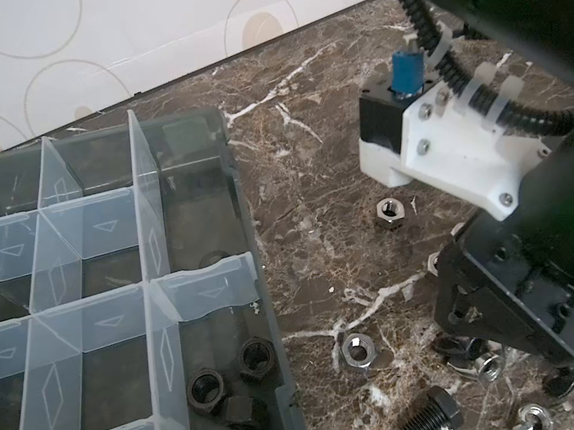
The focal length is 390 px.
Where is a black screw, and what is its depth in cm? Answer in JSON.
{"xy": [439, 413], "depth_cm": 22.2}
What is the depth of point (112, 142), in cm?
30.8
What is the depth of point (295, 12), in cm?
48.9
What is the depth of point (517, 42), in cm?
11.1
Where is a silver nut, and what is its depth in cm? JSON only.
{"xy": [389, 208], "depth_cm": 31.4}
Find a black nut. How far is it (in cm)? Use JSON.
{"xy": [205, 387], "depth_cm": 23.7}
